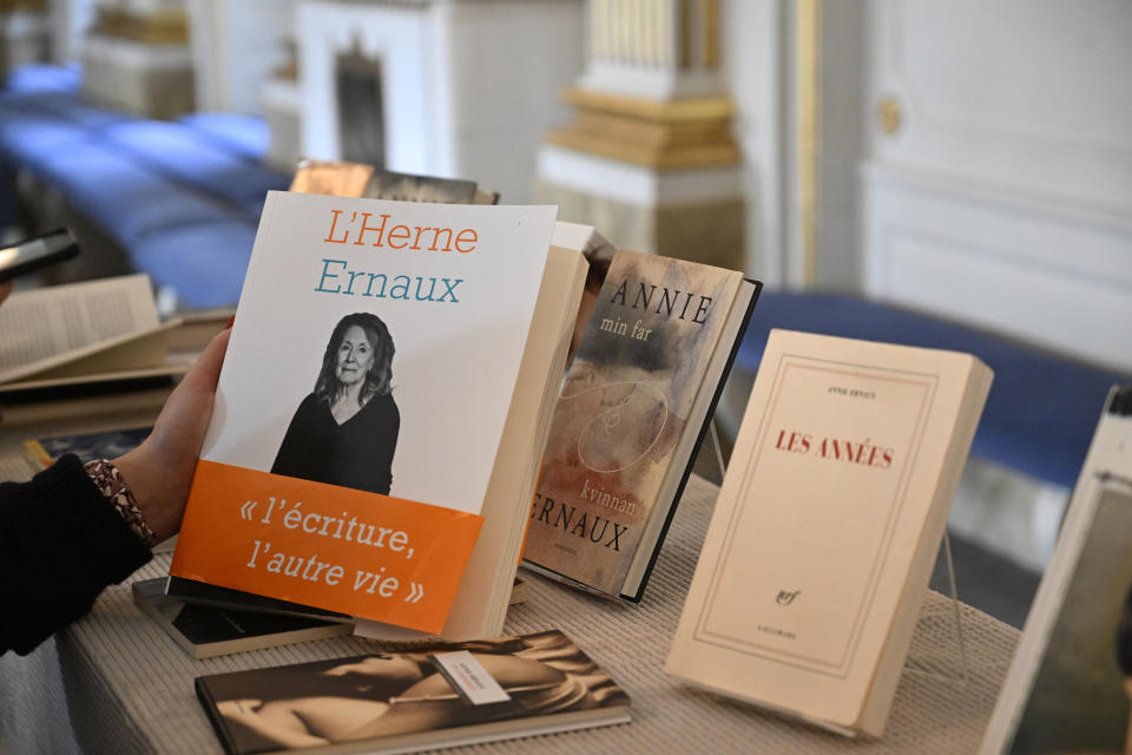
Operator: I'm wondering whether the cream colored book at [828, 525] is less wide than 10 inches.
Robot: yes
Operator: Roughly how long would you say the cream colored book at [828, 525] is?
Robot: Approximately 7.9 inches.
